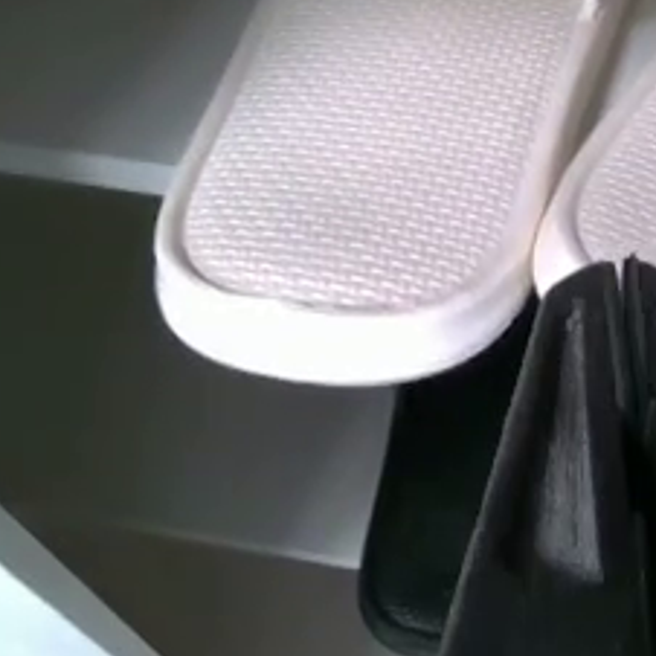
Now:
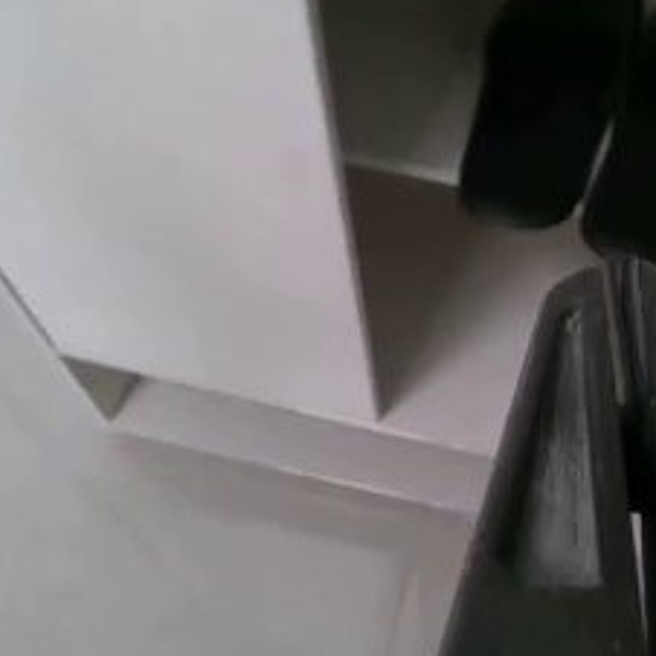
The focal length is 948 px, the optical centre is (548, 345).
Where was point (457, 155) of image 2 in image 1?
[363, 466]
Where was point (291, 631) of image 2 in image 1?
out of view
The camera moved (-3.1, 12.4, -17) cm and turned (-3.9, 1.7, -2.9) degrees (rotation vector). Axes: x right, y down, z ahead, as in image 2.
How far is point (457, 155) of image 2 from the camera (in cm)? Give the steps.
Match in image 1: (363, 466)
Lens distortion: small
Corrected for the turn = (363, 466) rotated by (3.9, -1.7, 2.9) degrees = (331, 391)
Disparity in y = 391 - 155 = 236 px
Pixels from centre = 391 - 345 = 46 px
Depth = (focal length * move down - pixels from centre * move ahead) / disparity = (948 * 12.4 - 46 * (-17)) / 236 = (11755.2 - (-782)) / 236 = 12537.2 / 236 = 53.1 cm
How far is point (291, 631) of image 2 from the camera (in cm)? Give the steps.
Match in image 1: out of view, so can't triangulate
Depth ~ 73.9 cm
